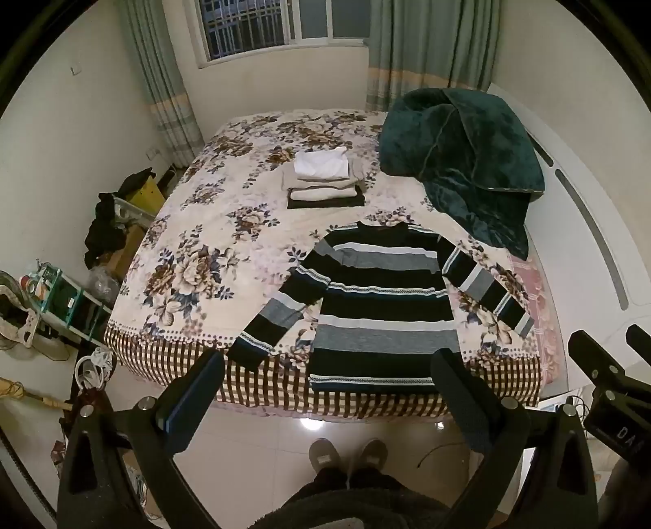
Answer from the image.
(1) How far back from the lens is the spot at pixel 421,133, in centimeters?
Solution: Roughly 94.4 centimeters.
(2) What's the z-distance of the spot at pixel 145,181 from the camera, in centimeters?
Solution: Depth: 135.6 centimeters.
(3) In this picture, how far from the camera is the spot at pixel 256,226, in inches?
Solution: Roughly 35.7 inches.
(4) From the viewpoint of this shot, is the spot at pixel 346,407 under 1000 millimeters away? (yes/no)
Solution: yes
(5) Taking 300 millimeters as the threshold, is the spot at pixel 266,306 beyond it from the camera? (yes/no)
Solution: yes
